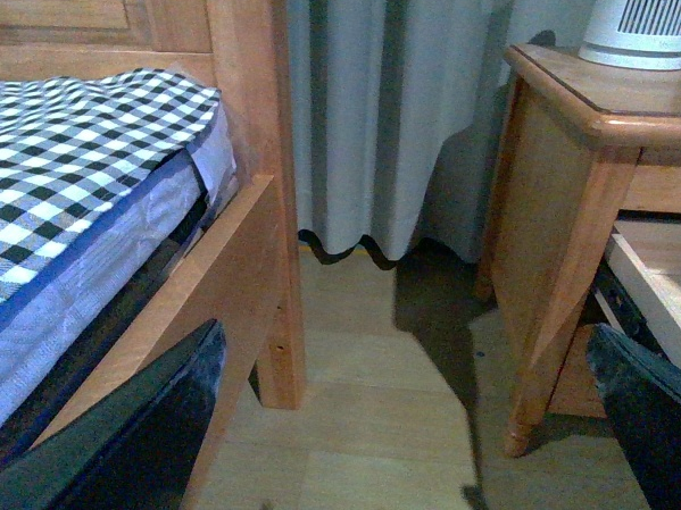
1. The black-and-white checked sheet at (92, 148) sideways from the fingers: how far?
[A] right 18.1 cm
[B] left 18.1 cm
[B]
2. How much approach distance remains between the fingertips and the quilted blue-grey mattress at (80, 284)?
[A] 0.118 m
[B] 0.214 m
[A]
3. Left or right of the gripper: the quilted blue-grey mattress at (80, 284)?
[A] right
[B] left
[B]
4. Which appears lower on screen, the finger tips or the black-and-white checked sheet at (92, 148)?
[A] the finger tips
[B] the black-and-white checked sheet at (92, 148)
[A]
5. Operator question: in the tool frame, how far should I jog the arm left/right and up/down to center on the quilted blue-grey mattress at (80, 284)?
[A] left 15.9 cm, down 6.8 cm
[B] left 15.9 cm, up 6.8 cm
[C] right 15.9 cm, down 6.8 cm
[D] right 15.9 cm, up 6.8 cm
[A]
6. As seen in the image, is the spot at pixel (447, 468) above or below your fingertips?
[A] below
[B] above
[A]
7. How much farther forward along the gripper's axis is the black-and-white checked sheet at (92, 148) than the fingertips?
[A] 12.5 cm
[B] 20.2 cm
[B]
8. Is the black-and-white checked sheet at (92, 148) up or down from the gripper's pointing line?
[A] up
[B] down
[B]
